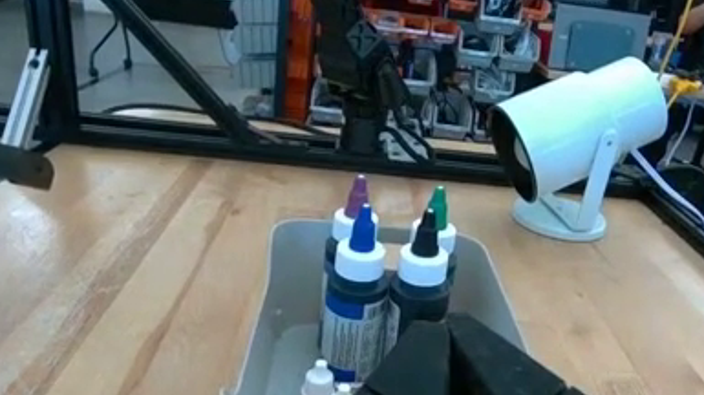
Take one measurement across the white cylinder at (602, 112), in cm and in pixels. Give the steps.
Physical size ~ 17.1 cm
Endpoints: (500, 160), (661, 86)
Size in pixels = sqrt((661 - 500)**2 + (160 - 86)**2) = 177 px
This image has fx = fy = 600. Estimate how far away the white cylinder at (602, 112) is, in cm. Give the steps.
Depth = focal length * physical size / size in pixels = 600 * 17.1 / 177 = 58.0 cm
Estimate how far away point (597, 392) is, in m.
0.398
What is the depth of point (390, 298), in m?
0.336
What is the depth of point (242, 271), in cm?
48.3
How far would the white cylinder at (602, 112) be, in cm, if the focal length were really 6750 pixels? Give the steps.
Depth = focal length * physical size / size in pixels = 6750 * 17.1 / 177 = 652.1 cm
